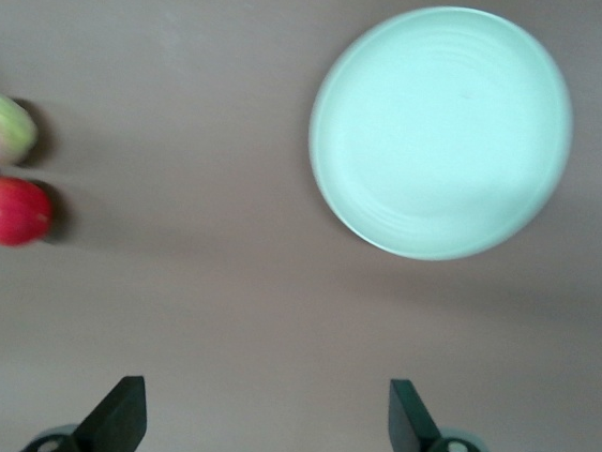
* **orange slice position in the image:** Not in frame.
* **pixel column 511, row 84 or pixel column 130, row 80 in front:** Pixel column 511, row 84.
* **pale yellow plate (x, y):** Not in frame.
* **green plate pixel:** column 441, row 132
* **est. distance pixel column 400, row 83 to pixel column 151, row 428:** 21.5 in.
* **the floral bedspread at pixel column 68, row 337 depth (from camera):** No floral bedspread in this image.
